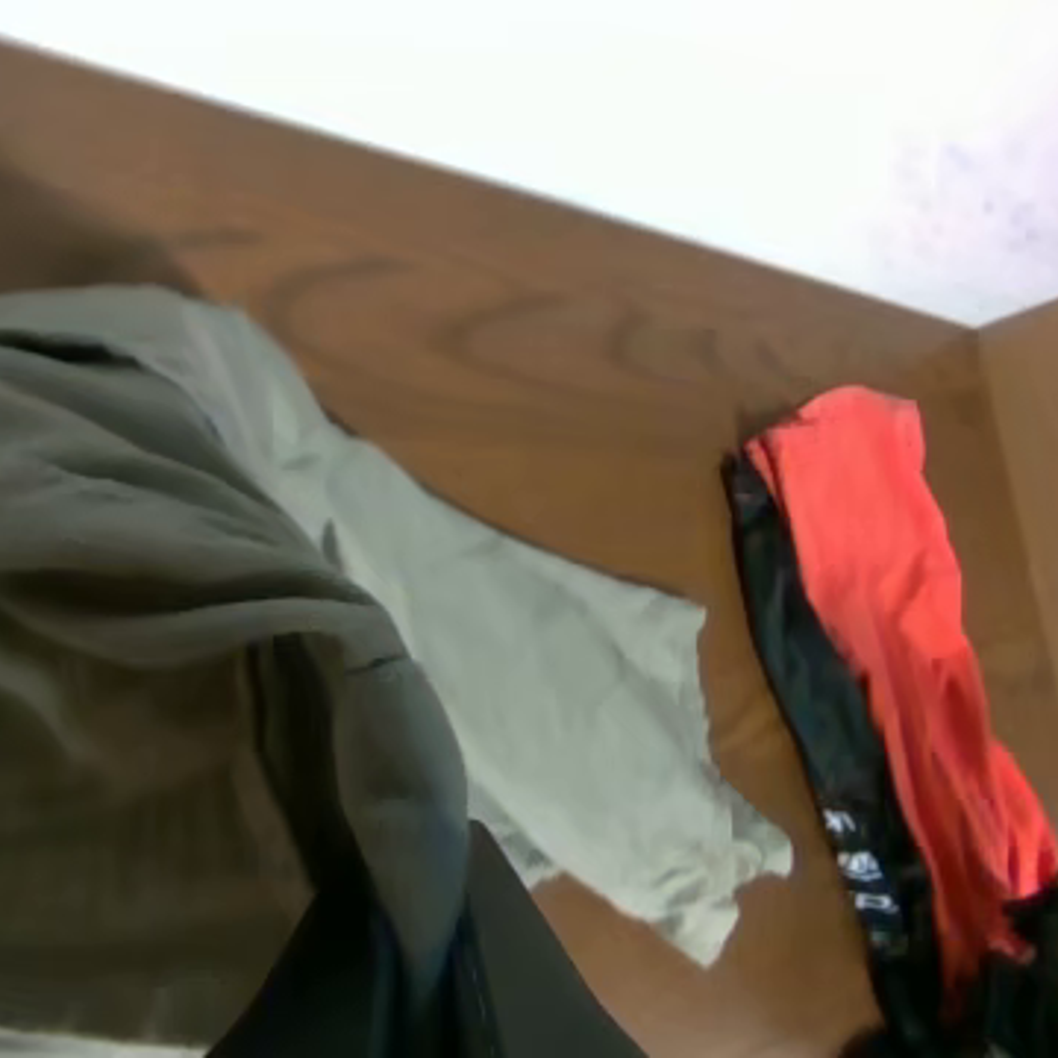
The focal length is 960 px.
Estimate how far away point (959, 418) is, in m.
0.870
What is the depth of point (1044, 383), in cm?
86.5
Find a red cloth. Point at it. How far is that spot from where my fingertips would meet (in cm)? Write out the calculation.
Where the fingertips would meet: at (412, 869), depth ≈ 9.5 cm
Red cloth: at (841, 456), depth ≈ 69.5 cm
Ahead = object depth − fingertip depth = 69.5 − 9.5 = 60.0 cm
Right of the fingertips ≈ 30.8 cm
Down from the fingertips ≈ -8.8 cm
Straight-line distance = √(ahead² + right² + down²) = √(60.0² + 30.8² + (-8.8)²) = 68.0 cm
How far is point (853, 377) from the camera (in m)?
0.790
